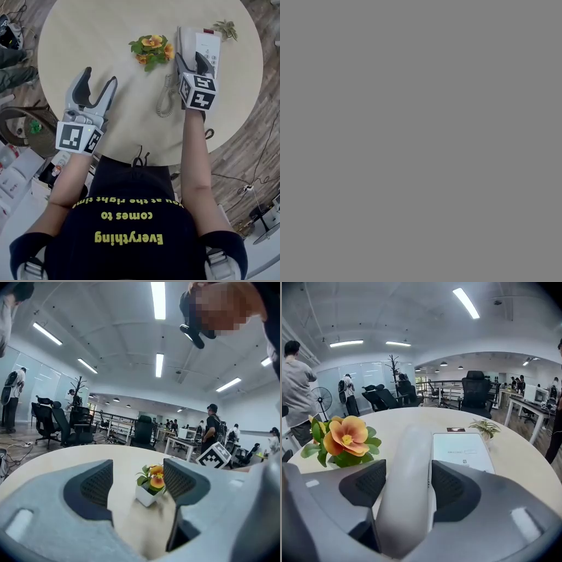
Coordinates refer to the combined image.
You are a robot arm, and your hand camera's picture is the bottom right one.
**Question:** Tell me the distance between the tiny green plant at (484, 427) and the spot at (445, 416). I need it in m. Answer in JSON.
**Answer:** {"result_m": 0.26}

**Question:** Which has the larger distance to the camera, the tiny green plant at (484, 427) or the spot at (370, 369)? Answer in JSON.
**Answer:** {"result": "spot at (370, 369)"}

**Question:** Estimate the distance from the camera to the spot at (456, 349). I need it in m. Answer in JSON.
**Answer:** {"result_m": 2.82}

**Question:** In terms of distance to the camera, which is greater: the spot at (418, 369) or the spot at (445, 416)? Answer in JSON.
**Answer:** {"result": "spot at (418, 369)"}

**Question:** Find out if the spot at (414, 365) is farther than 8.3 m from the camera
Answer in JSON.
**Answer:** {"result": false}

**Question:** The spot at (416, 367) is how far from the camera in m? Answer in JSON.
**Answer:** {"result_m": 4.83}

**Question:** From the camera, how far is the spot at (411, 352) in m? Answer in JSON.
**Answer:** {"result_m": 4.22}

